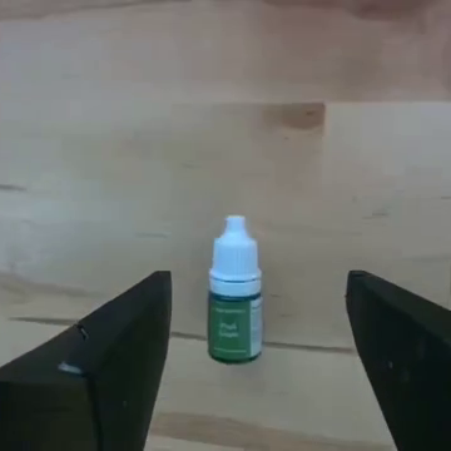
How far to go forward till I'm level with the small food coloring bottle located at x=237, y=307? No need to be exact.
Roughly 0.02 meters
